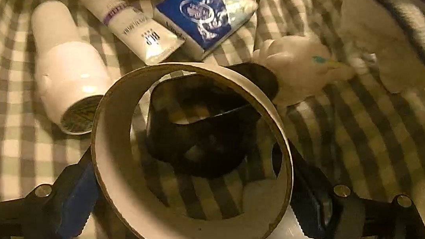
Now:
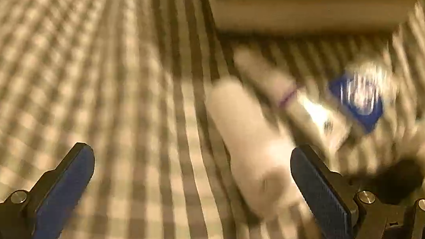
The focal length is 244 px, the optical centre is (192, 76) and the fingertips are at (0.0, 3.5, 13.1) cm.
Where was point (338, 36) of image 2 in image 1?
out of view
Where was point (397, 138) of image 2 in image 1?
[255, 55]
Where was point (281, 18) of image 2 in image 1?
out of view
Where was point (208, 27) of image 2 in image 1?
out of view
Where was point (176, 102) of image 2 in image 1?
[9, 31]
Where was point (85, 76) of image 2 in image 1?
out of view
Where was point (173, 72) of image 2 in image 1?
[15, 6]
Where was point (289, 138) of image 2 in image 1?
[111, 54]
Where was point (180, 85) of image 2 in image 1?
[18, 17]
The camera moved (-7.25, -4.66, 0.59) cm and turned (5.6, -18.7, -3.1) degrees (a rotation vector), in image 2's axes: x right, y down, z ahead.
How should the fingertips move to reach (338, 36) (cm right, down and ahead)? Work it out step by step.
Same point in image 1: out of view, so can't triangulate
Estimated depth: about 21.3 cm
Right of the camera: about 14.8 cm
Down from the camera: about -4.1 cm
From the fingertips = (right, down, depth) - fingertips = (14.8, -4.1, 21.3) - (0.0, 3.5, 13.1) = (14.8, -7.6, 8.2) cm
Between the fingers? no
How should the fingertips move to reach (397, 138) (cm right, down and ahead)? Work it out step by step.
Same point in image 1: (255, 55)
Lens distortion: too large to triangulate
Estimated depth: about 15.2 cm
Right of the camera: about 18.1 cm
Down from the camera: about 5.4 cm
From the fingertips = (right, down, depth) - fingertips = (18.1, 5.4, 15.2) - (0.0, 3.5, 13.1) = (18.1, 1.9, 2.1) cm
Between the fingers? no
